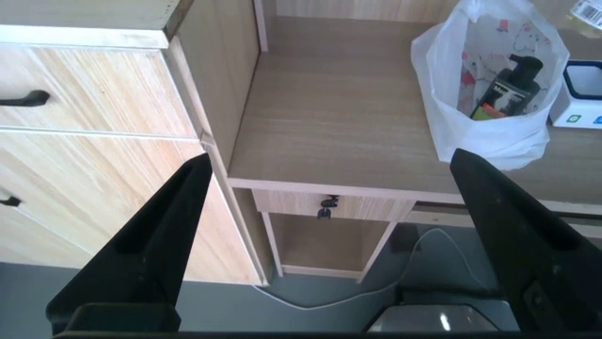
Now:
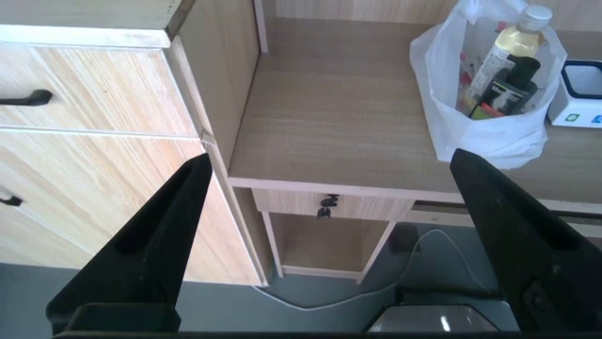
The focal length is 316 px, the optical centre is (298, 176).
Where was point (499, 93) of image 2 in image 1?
[501, 93]
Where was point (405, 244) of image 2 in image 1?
[406, 244]
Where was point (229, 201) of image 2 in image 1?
[228, 202]
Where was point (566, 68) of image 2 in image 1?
[568, 68]
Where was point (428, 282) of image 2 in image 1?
[428, 282]
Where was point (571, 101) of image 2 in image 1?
[573, 102]
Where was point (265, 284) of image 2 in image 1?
[265, 284]
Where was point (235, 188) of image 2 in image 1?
[235, 189]
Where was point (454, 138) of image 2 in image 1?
[456, 139]
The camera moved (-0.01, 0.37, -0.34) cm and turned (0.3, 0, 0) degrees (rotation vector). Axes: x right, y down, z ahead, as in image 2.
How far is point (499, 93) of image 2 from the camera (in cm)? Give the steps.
In image 1: (501, 93)
Lens distortion: small
Corrected for the turn = (501, 93) rotated by (-0.3, 0, 0) degrees = (501, 95)
Disparity in x = 501 - 499 = 2 px, too small to triangulate
Depth by eye ≈ 48.3 cm
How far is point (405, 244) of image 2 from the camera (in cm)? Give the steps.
In image 1: (406, 244)
Lens distortion: small
Corrected for the turn = (406, 244) rotated by (-0.3, 0, 0) degrees = (406, 246)
Disparity in y = 246 - 244 = 2 px, too small to triangulate
Depth by eye ≈ 113.3 cm
